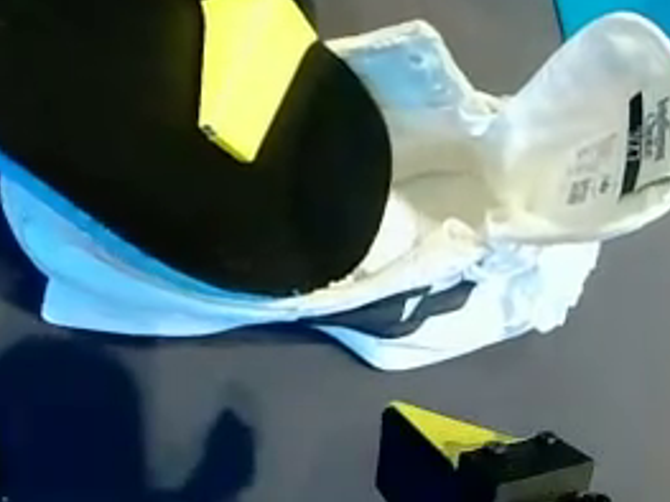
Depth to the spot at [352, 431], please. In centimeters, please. 25.0
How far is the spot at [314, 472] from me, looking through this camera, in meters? 0.238
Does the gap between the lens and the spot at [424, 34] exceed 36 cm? no
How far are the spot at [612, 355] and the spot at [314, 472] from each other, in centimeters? 23.7
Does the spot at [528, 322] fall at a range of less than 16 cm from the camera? no
